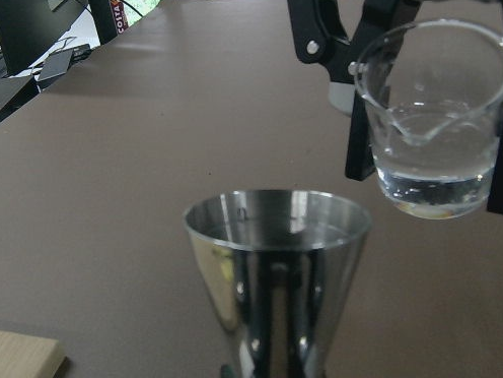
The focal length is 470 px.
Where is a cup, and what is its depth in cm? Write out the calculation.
Location: (434, 80)
Opposite edges: (401, 210), (450, 20)
Size in pixels = sqrt((450 - 401)**2 + (210 - 20)**2) = 196 px
Real size ~ 6.6 cm
Depth = focal length * real size / size in pixels = 470 * 6.6 / 196 = 15.8 cm
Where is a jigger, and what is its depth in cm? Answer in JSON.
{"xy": [276, 251], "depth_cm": 9.7}
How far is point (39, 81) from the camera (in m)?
0.95
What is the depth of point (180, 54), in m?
0.85
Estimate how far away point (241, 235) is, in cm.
13.3
